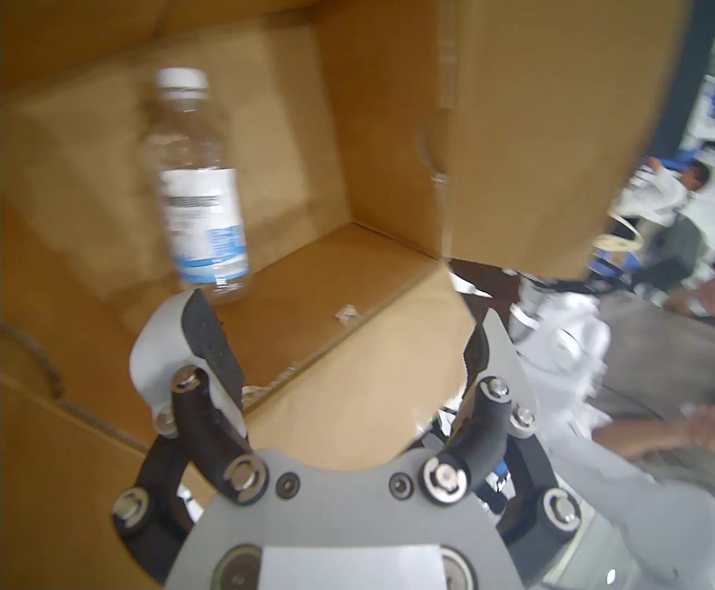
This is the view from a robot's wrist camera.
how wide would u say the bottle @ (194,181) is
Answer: 61 mm.
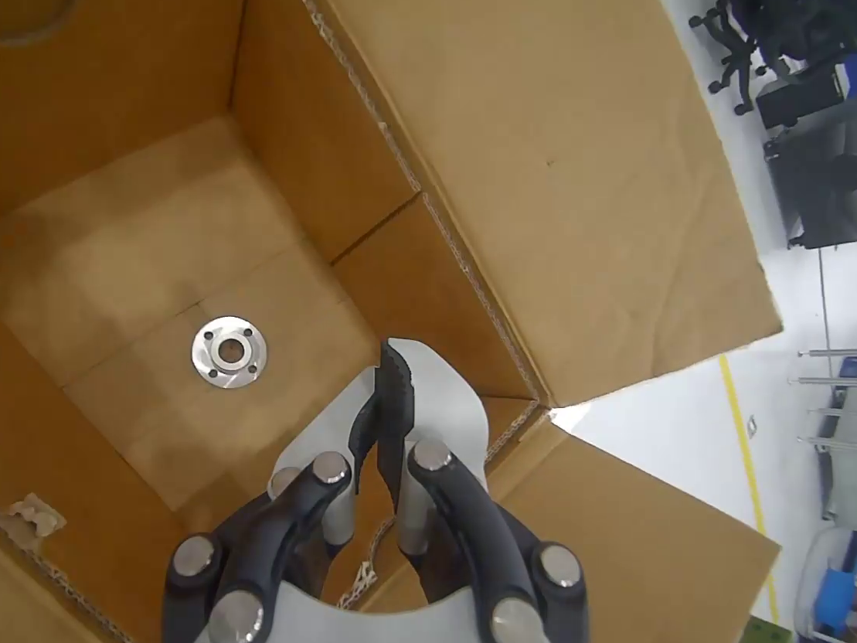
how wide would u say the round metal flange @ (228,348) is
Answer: 55 mm.
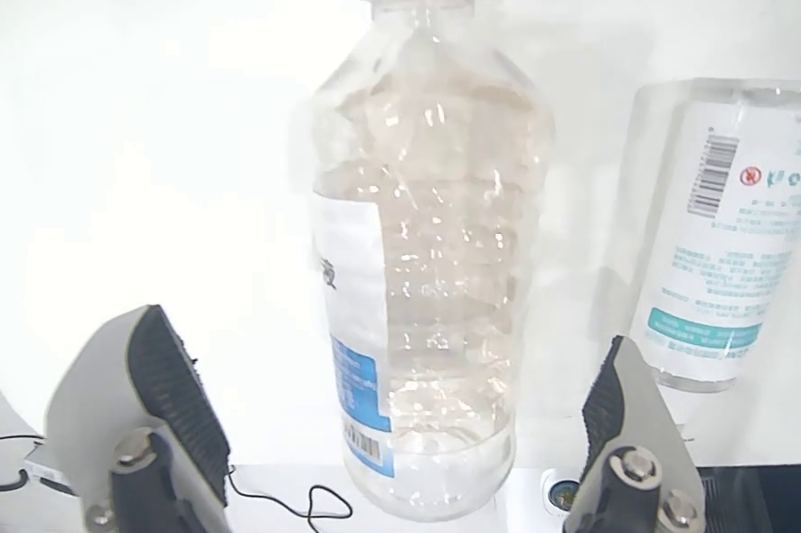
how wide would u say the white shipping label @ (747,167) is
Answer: 36 mm.
